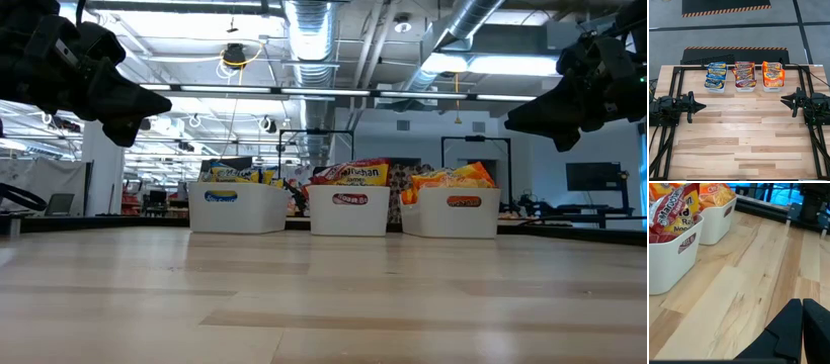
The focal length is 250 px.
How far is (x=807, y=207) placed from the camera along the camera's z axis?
2.359ft

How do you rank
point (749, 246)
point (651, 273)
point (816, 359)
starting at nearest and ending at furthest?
1. point (816, 359)
2. point (651, 273)
3. point (749, 246)

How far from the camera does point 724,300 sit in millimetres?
389

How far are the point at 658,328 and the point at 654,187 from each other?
309 millimetres

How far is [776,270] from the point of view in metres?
0.500

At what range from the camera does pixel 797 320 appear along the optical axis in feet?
0.264

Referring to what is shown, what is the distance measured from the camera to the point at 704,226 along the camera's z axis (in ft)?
1.647

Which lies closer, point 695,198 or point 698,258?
point 695,198

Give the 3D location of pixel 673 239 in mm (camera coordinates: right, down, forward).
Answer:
(-86, -46, 349)

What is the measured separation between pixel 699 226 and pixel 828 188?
13.09 inches

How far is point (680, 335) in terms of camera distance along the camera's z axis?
318 millimetres

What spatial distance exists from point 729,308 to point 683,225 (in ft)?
0.440

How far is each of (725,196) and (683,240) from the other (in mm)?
215

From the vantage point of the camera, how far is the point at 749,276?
1.518 ft

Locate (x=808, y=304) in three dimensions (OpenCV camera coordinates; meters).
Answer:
(0.027, 0.012, 0.097)

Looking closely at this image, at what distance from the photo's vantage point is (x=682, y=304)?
0.368 m

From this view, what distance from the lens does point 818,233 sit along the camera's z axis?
29.66 inches

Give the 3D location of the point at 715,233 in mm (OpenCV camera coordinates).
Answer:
(-48, -82, 528)

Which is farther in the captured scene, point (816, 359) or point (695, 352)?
point (695, 352)

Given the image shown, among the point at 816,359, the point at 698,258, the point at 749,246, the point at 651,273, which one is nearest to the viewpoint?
the point at 816,359

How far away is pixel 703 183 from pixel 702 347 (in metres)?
0.334

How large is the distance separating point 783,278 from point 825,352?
1.355 feet

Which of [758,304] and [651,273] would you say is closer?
[651,273]
